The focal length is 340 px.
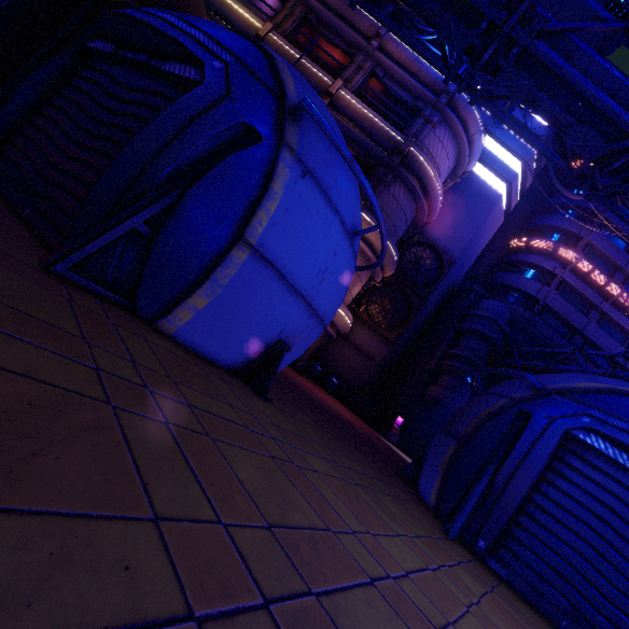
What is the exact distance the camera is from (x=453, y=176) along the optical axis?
77.6 feet

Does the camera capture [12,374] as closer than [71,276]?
Yes

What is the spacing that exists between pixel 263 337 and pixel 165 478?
3809 mm

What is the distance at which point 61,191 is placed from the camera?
16.3 feet

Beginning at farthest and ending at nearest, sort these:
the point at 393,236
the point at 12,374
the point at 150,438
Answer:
the point at 393,236, the point at 150,438, the point at 12,374

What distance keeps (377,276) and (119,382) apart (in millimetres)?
19921

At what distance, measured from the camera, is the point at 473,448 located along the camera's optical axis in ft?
25.7

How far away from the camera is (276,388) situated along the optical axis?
26.3 ft

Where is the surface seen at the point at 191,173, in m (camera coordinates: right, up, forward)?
(-1.58, 1.80, 4.34)

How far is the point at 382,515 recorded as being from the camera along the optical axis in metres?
4.50

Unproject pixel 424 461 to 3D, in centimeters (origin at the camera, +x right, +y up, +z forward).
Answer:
(304, -405, 967)

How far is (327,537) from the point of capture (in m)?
2.68

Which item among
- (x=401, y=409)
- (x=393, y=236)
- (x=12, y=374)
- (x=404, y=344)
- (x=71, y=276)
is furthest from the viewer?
(x=404, y=344)

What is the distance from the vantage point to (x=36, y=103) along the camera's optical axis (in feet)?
20.6

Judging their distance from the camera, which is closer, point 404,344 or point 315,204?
point 315,204

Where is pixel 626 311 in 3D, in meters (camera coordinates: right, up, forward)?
(29.38, 0.29, 33.17)

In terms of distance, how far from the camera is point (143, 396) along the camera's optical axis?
2565 mm

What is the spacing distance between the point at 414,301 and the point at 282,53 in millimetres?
18313

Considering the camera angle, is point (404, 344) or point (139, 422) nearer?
point (139, 422)

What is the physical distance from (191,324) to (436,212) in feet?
67.6

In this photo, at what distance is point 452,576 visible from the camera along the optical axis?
4.26 m

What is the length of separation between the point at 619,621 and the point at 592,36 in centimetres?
9691

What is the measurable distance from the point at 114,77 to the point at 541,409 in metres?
10.4
